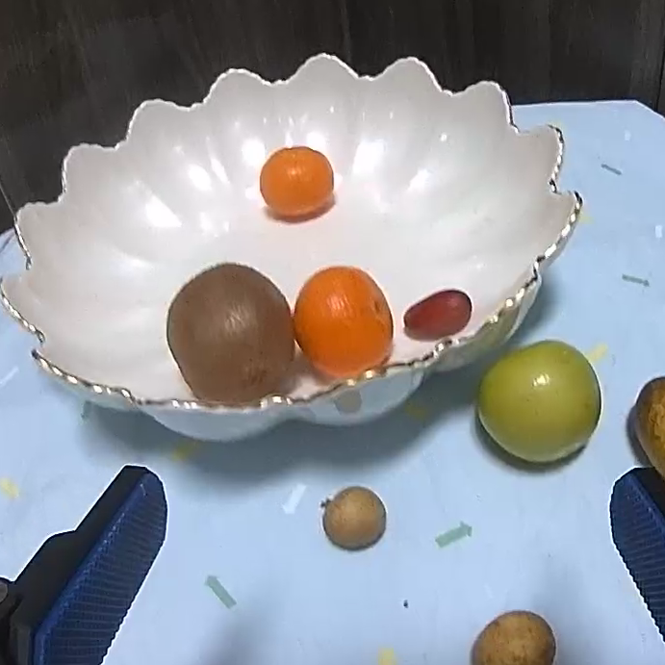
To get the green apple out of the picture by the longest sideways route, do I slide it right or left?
Left
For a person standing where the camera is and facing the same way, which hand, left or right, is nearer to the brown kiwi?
Left
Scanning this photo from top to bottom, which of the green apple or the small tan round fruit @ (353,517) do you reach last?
The small tan round fruit
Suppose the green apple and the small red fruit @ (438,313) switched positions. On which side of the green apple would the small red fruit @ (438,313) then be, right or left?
Right
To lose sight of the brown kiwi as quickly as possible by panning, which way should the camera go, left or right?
Right
